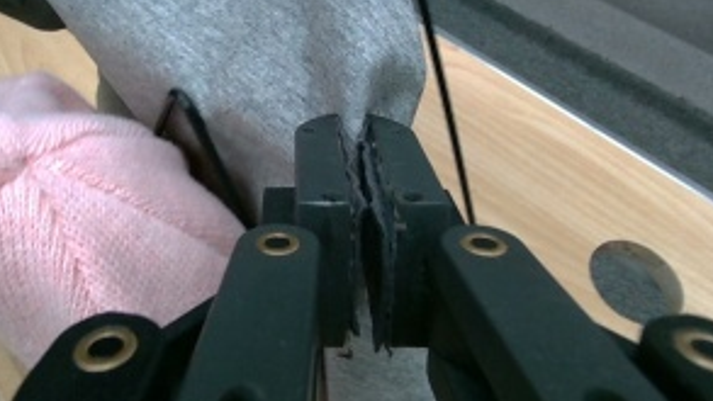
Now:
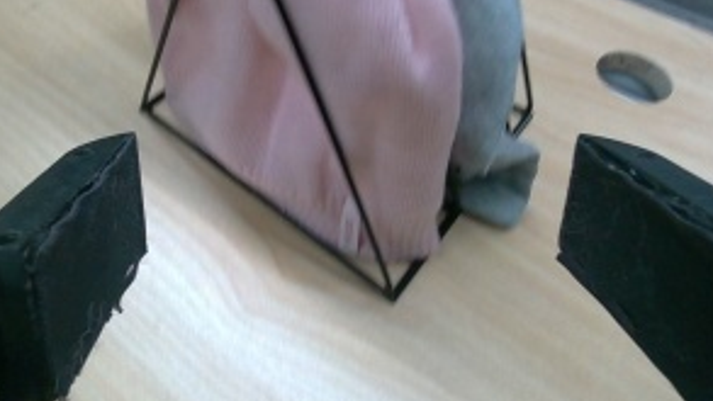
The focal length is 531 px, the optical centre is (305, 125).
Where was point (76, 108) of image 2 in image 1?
out of view
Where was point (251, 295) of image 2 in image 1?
out of view
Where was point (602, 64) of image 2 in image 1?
[599, 253]
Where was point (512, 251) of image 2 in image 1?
out of view
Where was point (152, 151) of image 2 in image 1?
hidden
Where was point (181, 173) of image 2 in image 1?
hidden
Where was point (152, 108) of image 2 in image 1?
hidden
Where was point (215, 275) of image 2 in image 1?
out of view
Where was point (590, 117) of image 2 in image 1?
hidden
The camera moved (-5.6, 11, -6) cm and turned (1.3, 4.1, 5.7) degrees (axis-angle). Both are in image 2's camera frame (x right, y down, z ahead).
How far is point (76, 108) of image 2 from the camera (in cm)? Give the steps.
Match in image 1: out of view, so can't triangulate
Depth ≈ 33.4 cm
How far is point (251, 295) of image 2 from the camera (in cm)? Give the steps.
Match in image 1: out of view, so can't triangulate
Depth ≈ 26.0 cm
